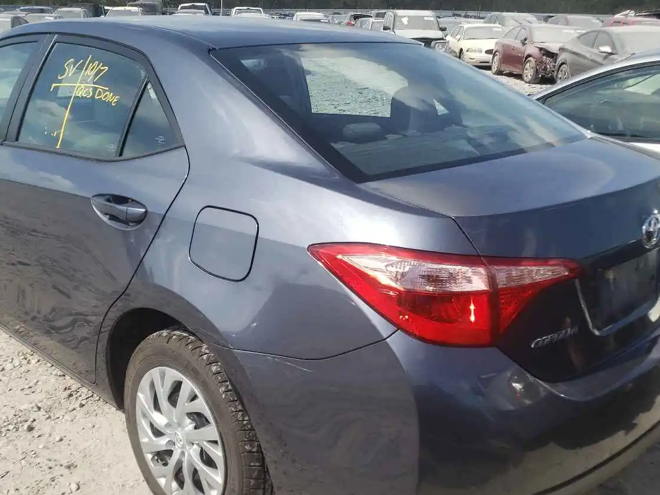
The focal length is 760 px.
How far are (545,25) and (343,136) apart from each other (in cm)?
1986

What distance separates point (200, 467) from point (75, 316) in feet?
2.67

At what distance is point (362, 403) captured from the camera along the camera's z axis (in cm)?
195

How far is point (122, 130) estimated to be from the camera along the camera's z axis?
2716mm

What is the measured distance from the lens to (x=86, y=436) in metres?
3.19

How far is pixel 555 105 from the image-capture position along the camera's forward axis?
5.01 metres

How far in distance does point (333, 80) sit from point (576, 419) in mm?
1616

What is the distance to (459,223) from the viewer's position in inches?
75.7

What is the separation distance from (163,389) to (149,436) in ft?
0.76

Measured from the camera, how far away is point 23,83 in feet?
10.6

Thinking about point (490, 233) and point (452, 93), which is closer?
point (490, 233)

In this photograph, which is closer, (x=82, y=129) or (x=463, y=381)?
(x=463, y=381)

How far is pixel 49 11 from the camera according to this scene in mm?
35071

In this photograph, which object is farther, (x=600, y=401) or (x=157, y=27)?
(x=157, y=27)

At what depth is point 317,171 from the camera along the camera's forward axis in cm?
215

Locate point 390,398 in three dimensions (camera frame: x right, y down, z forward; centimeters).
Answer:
(15, 38, 191)

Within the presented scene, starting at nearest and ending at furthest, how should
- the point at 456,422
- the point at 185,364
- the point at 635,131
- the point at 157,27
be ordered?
the point at 456,422 → the point at 185,364 → the point at 157,27 → the point at 635,131

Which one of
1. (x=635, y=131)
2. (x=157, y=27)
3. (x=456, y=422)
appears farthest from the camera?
(x=635, y=131)

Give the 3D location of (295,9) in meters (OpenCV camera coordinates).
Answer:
(-3.02, -20.31, 65.51)

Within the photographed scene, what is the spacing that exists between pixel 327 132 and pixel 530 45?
1840 centimetres

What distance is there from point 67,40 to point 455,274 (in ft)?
6.77

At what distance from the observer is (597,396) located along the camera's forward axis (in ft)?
6.80

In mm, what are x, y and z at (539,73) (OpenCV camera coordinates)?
(5074, -4205, 18890)
